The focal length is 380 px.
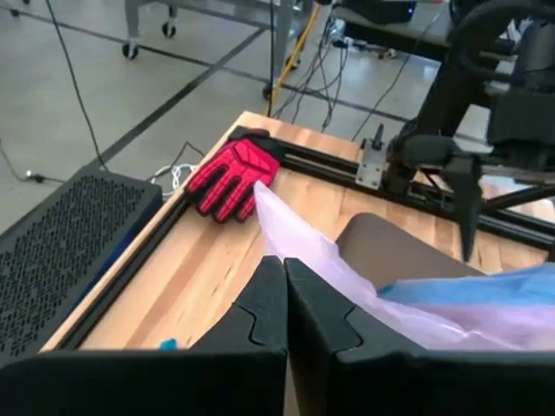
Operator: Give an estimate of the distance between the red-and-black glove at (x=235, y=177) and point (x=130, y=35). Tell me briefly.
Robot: ~2.88 meters
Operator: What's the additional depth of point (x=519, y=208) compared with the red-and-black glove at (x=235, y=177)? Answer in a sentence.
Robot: The gap is 0.15 meters.
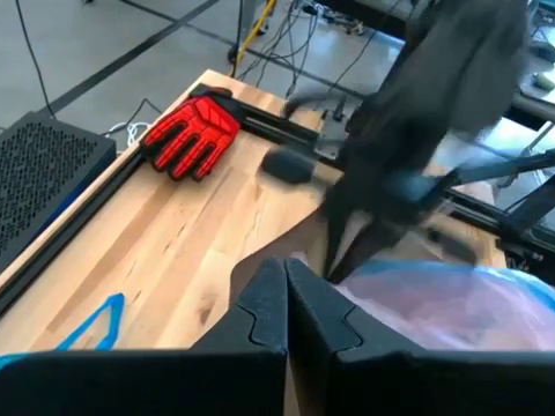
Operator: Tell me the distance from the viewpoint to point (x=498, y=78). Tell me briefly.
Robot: 0.23 meters or so.
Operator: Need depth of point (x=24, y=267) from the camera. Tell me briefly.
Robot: Roughly 0.47 meters.
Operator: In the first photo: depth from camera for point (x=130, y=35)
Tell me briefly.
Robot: Depth: 2.97 meters.
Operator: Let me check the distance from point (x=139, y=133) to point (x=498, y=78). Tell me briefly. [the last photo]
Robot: roughly 1.89 meters
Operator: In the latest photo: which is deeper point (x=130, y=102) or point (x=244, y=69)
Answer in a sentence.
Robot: Point (x=244, y=69) sits farther back.
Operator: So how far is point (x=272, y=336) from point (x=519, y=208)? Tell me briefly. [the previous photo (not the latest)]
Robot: Just about 0.93 meters.
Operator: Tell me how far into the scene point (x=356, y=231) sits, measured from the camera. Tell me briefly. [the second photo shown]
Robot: Depth: 0.31 meters.
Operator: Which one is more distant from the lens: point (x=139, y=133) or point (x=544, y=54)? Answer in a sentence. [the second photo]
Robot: I'd go with point (x=139, y=133).
